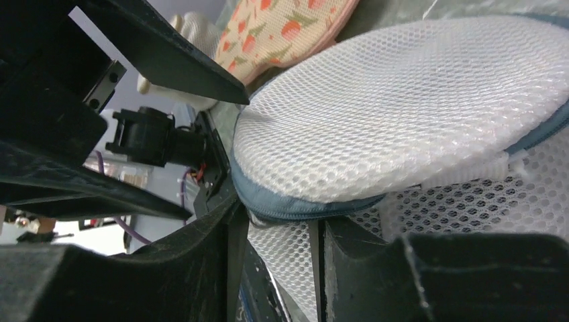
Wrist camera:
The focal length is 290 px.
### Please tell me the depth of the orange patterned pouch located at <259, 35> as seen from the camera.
36.3 cm

